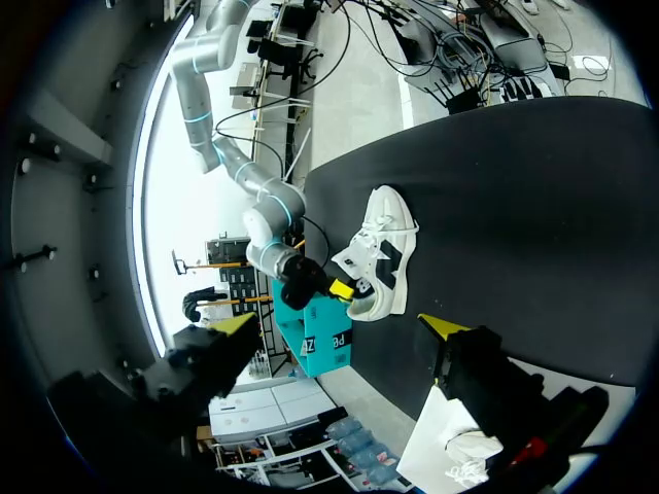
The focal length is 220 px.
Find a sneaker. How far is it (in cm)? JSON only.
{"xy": [376, 256], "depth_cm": 41.7}
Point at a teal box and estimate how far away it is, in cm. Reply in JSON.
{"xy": [316, 331], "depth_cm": 58.7}
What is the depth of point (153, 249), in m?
2.40
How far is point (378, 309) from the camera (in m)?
0.42
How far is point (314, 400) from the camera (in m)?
2.60
